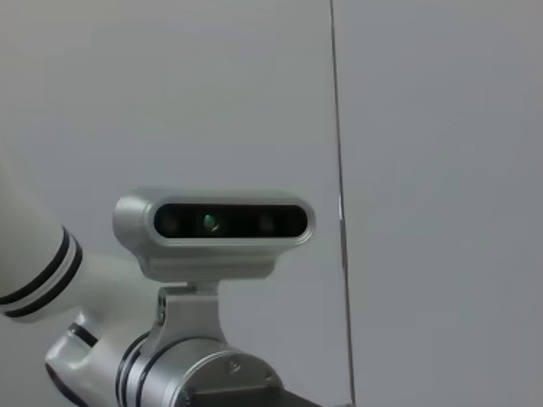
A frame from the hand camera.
What's the distance from my viewpoint to pixel (54,205) (m)? Round it. Approximately 0.79 metres
What depth would a depth sensor at the camera report for pixel (126,129) (m)? Round it. Approximately 0.79 metres
What is the Euclidean distance between pixel (472,318) and pixel (341,156) (m)? Round it. Approximately 0.19 metres
Could you check if pixel (83,221) is closer to the camera than 0.6 metres? True or false? False
Depth reading at pixel (337,254) (m)? Round it. Approximately 0.79 metres
What depth does the camera see pixel (335,139) at (m)? Round it. Approximately 0.79 metres
